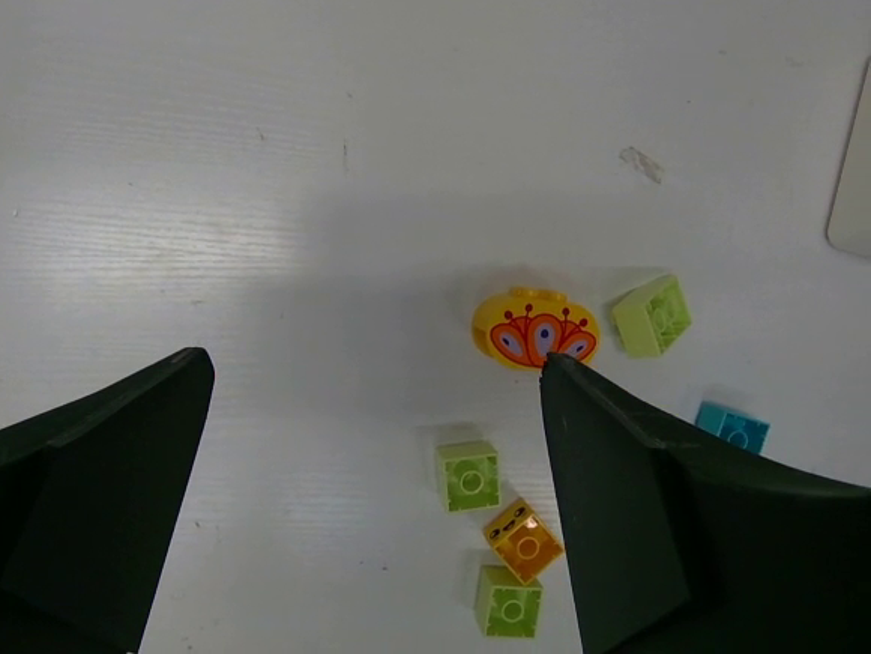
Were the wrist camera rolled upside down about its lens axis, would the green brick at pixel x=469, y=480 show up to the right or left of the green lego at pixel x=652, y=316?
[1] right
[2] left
[1] right
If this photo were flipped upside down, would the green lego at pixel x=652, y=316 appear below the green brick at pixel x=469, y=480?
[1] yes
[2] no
[1] yes
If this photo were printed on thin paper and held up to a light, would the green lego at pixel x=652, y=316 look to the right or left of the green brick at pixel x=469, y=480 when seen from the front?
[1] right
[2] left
[1] right
